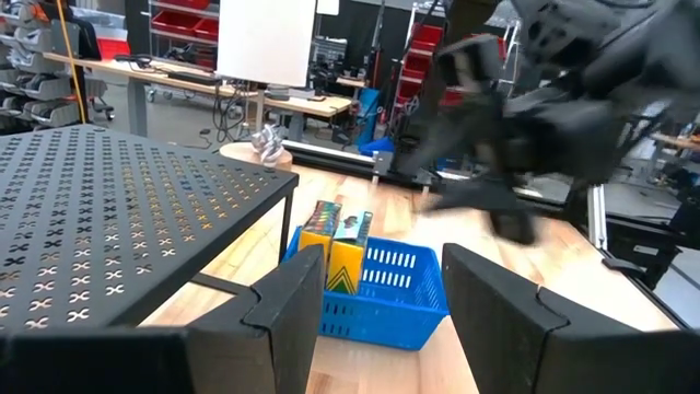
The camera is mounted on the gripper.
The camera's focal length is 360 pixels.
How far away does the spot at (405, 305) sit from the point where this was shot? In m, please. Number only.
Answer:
0.30
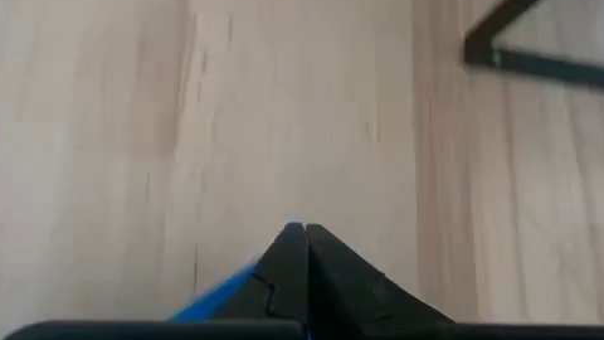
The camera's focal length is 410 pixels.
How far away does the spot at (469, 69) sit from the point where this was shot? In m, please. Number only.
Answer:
0.21
